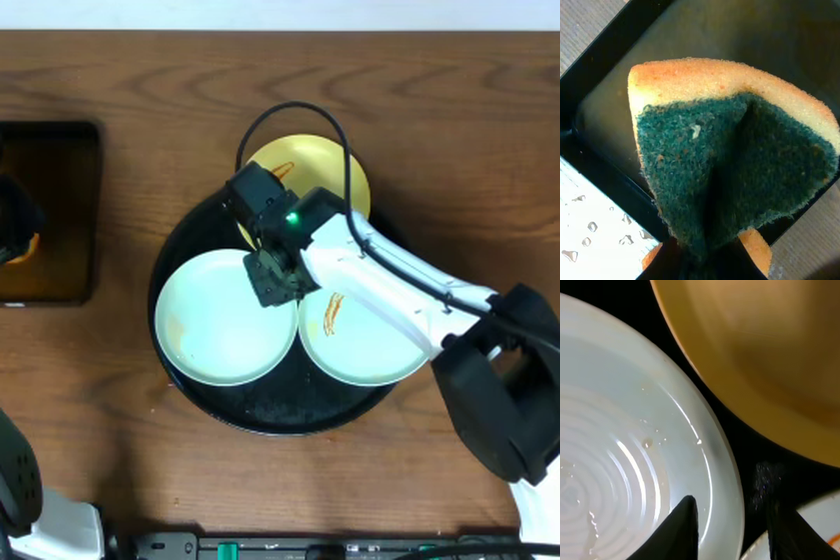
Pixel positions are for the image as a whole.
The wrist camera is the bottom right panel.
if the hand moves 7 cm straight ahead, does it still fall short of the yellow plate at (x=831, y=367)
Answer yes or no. No.
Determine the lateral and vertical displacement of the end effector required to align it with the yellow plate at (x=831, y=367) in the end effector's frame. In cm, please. 4.4 cm right, 4.7 cm up.
